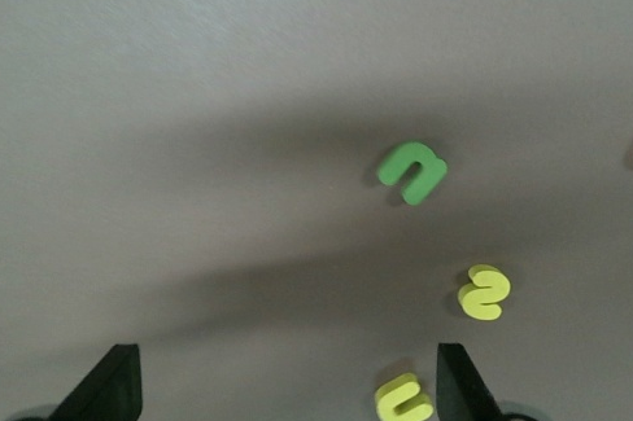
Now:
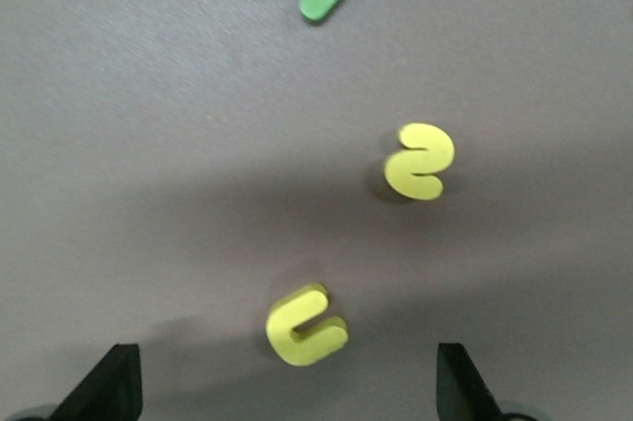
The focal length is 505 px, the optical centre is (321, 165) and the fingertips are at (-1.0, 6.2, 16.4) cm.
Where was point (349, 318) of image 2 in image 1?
[432, 395]
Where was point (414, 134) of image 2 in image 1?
[483, 277]
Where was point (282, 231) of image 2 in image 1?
[385, 339]
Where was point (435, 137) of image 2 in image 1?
[497, 279]
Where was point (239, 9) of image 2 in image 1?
[356, 194]
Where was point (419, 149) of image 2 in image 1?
[486, 287]
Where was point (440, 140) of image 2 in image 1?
[501, 281]
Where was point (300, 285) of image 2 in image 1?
[398, 374]
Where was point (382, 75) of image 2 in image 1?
[459, 235]
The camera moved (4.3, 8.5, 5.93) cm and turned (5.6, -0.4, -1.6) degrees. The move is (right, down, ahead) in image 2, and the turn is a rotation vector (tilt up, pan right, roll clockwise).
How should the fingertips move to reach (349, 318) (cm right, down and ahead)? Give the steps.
Same point in image 1: (432, 395)
Lens distortion: small
Without the rotation = (432, 395) rotated by (-5.6, 0.4, 1.6) degrees = (434, 461)
Disparity in y = 461 - 318 = 143 px
Pixels from centre = 461 - 165 = 296 px
Depth = (focal length × move down - pixels from centre × move ahead) / disparity = (505 × 8.5 - 296 × 5.93) / 143 = (4292.5 - 1755.28) / 143 = 2537.22 / 143 = 17.7 cm
Right of the camera = (x - centre x) × depth / focal length = (349 - 321) × 17.7 / 505 = 1.0 cm
Down from the camera = (y - centre y) × depth / focal length = (318 - 165) × 17.7 / 505 = 5.4 cm
From the fingertips = (right, down, depth) - fingertips = (1.0, 5.4, 17.7) - (-1.0, 6.2, 16.4) = (2.0, -0.8, 1.3) cm
Would closing now pinch that exact spot? maybe
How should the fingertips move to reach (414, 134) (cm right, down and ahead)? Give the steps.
Same point in image 1: (483, 277)
Lens distortion: small
Without the rotation = (483, 277) rotated by (-5.6, 0.4, 1.6) degrees = (487, 335)
Disparity in y = 335 - 134 = 201 px
Pixels from centre = 335 - 165 = 170 px
Depth = (focal length × move down - pixels from centre × move ahead) / disparity = (505 × 8.5 - 170 × 5.93) / 201 = (4292.5 - 1008.1) / 201 = 3284.4 / 201 = 16.3 cm
Right of the camera = (x - centre x) × depth / focal length = (414 - 321) × 16.3 / 505 = 3.0 cm
Down from the camera = (y - centre y) × depth / focal length = (134 - 165) × 16.3 / 505 = -1.0 cm
From the fingertips = (right, down, depth) - fingertips = (3.0, -1.0, 16.3) - (-1.0, 6.2, 16.4) = (4.0, -7.2, -0.1) cm
Would closing now pinch that exact spot? no
